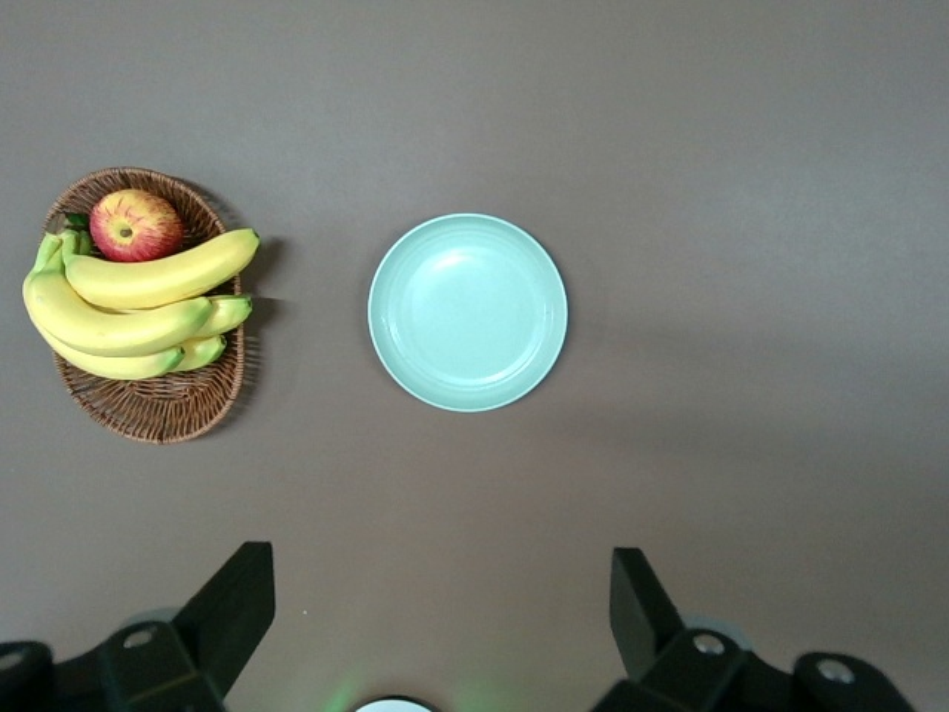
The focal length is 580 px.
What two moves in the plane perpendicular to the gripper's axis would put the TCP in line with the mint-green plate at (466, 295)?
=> 0.4 cm left, 9.2 cm up
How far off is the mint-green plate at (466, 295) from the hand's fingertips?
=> approximately 44.4 cm
